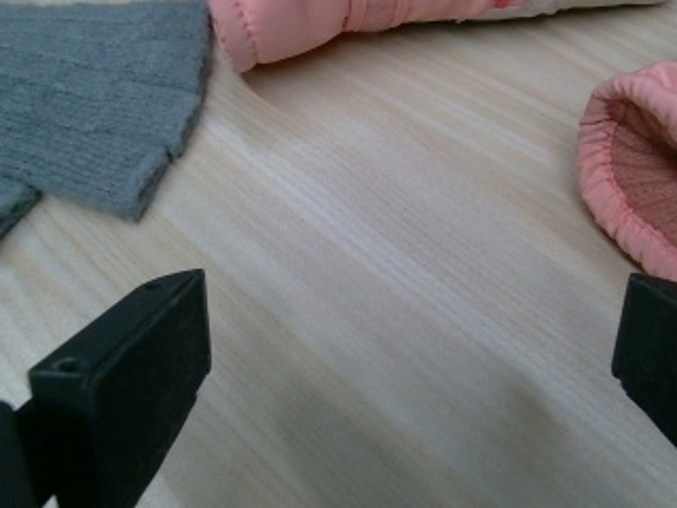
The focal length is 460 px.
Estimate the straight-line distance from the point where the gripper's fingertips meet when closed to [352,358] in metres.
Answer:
0.024

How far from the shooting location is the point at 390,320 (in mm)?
126

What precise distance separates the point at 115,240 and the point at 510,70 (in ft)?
0.479

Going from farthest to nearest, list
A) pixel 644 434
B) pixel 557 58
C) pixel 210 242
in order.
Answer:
pixel 557 58, pixel 210 242, pixel 644 434

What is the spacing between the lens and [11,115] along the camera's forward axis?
6.40 inches

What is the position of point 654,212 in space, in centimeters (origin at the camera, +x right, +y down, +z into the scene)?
(8.6, -1.1, 12.0)

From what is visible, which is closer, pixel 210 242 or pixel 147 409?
pixel 147 409

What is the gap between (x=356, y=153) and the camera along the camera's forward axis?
5.94 inches

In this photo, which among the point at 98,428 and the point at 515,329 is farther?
the point at 515,329

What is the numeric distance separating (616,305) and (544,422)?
40 millimetres

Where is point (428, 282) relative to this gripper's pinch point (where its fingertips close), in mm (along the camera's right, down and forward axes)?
(10, 0, 18)

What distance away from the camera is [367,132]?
6.08 inches

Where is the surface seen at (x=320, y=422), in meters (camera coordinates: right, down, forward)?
(-0.004, 0.042, 0.115)

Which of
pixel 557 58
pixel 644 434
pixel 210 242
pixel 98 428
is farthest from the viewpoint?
pixel 557 58

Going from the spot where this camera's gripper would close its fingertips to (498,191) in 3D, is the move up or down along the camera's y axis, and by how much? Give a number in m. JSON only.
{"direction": "up", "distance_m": 0.028}

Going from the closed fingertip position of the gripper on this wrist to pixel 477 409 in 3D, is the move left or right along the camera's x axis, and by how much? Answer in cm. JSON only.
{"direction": "right", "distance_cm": 2.0}

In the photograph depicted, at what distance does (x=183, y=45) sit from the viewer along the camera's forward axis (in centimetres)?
16.6

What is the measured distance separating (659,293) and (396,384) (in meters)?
0.065

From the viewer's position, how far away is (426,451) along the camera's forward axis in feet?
0.363

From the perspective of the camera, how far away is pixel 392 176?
14.6 cm

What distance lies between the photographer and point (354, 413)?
4.54 inches

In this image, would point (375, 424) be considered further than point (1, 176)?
No

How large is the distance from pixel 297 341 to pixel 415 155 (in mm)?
71

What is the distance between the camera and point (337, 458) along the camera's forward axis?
11.1 cm

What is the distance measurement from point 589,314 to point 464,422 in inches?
1.84

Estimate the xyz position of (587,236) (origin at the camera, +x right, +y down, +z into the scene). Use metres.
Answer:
(0.075, -0.005, 0.134)

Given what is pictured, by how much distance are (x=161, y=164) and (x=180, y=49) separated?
0.154 ft
